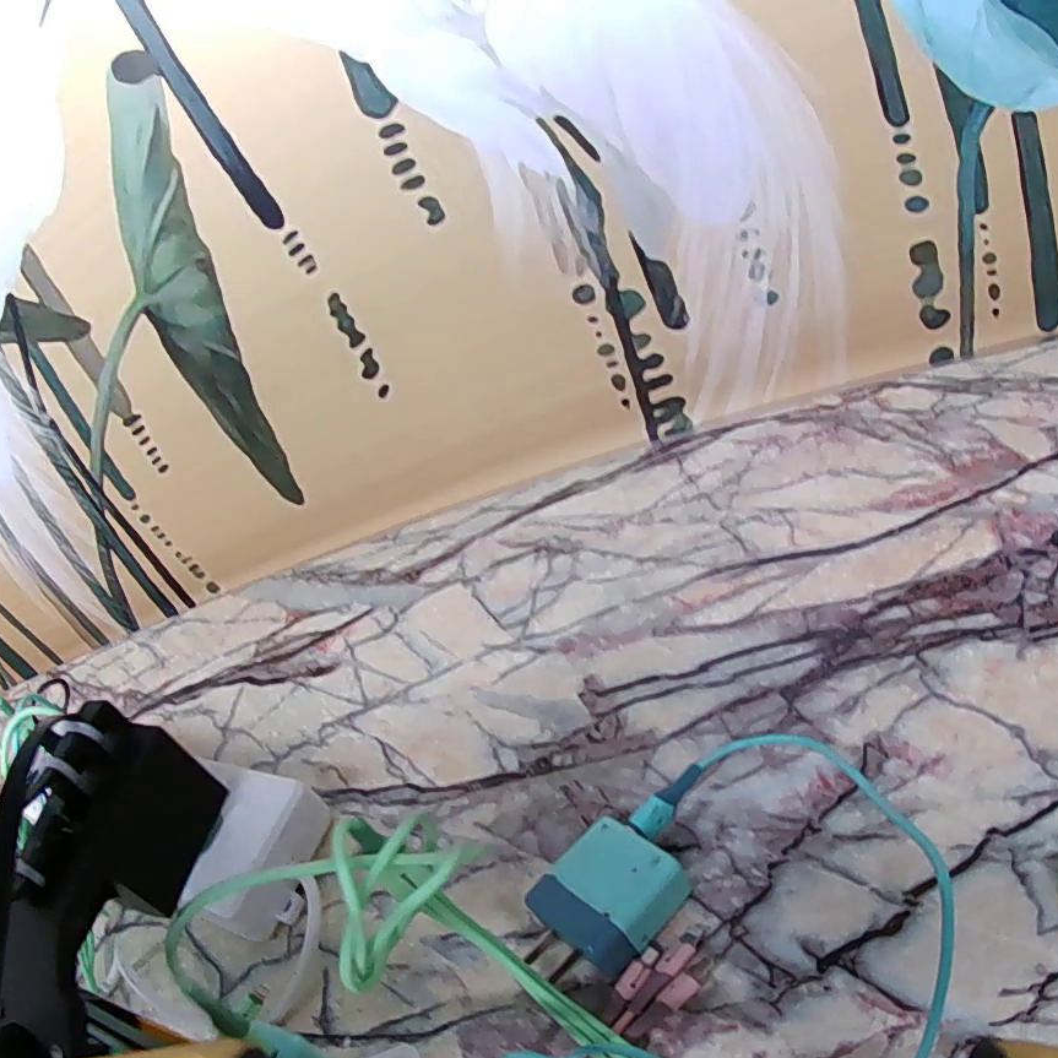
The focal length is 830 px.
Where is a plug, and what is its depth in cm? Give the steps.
Pixel: (612, 891)
Edges: (564, 853), (657, 933)
Span in the image = sqrt((657 - 564)^2 + (933 - 853)^2) = 123 px
Actual span ≈ 4.4 cm
Depth = focal length * actual span / span in the image = 830 * 4.4 / 123 = 29.7 cm
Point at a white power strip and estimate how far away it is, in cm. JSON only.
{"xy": [275, 822], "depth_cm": 34.8}
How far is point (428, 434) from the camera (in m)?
0.54
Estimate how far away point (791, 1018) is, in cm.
24.6
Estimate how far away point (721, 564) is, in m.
0.41
